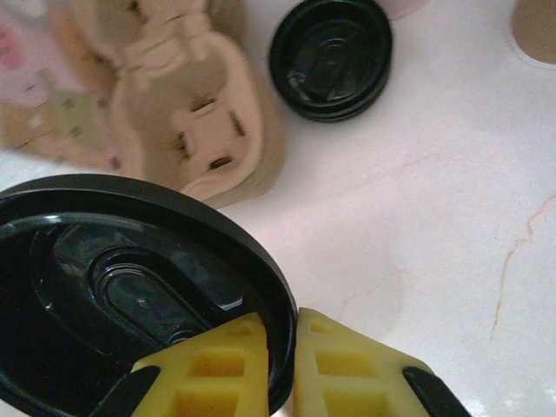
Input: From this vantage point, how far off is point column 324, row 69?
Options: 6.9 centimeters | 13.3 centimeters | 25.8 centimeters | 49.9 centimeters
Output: 25.8 centimeters
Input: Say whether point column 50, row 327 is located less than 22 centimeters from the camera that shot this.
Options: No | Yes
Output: Yes
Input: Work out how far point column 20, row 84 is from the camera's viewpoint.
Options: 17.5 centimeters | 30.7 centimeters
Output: 17.5 centimeters
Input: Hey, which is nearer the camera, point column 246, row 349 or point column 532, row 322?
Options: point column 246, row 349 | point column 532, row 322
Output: point column 246, row 349
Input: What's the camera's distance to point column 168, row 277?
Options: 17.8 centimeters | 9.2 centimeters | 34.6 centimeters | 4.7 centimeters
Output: 9.2 centimeters
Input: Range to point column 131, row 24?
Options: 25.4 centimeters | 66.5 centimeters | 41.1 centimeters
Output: 25.4 centimeters
